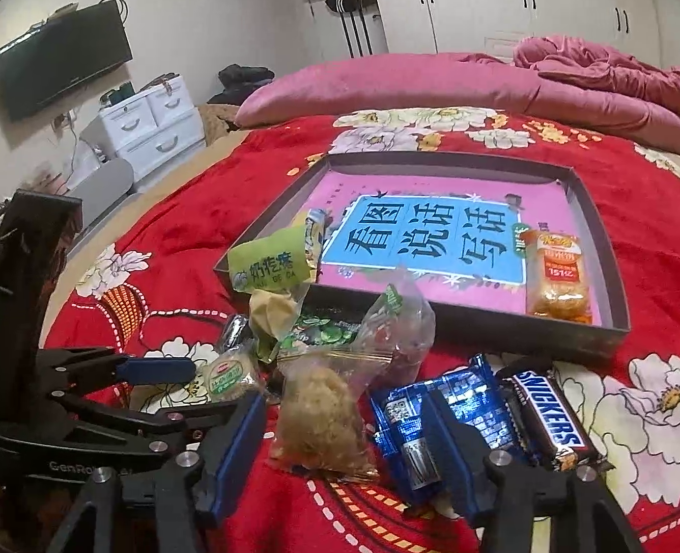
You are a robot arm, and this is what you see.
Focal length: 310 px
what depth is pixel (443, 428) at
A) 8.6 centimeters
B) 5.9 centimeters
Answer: A
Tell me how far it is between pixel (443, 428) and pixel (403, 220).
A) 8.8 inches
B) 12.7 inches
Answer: A
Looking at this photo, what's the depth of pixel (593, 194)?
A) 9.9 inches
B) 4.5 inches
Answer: A
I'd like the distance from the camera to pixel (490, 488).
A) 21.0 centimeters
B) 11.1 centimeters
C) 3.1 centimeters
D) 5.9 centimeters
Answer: D
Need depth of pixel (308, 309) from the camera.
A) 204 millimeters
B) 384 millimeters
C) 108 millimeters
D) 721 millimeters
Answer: A
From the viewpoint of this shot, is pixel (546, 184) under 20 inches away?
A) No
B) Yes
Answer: B
